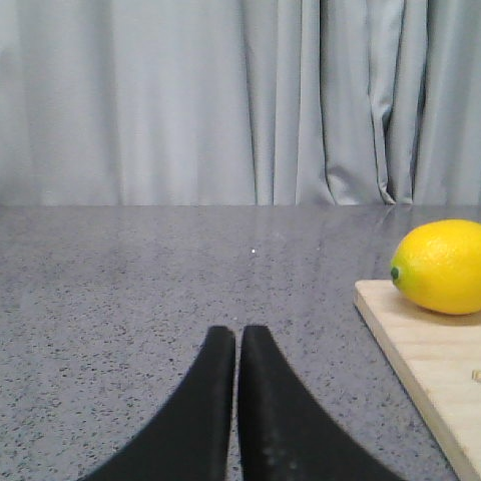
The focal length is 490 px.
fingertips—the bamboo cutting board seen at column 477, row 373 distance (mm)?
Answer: From the end effector fingertips to the bamboo cutting board seen at column 477, row 373 it is 218 millimeters.
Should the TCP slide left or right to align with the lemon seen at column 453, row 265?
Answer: Relative to the gripper, the lemon seen at column 453, row 265 is on the right.
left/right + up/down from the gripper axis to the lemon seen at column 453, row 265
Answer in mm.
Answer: Aligning the claw with the lemon seen at column 453, row 265 in the end effector's frame takes 141 millimeters right and 67 millimeters down.
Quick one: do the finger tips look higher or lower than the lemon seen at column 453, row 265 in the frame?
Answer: In the frame, the finger tips appear lower than the lemon seen at column 453, row 265.
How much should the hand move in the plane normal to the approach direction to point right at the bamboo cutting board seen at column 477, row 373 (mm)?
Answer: In gripper coordinates, pointing the fingers straight at the bamboo cutting board seen at column 477, row 373 calls for a shift of 136 millimeters right and 107 millimeters down.
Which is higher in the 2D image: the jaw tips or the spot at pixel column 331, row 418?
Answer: In the 2D image, the jaw tips appear higher than the spot at pixel column 331, row 418.
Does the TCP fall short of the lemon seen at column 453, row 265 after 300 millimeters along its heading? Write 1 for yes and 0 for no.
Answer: 0
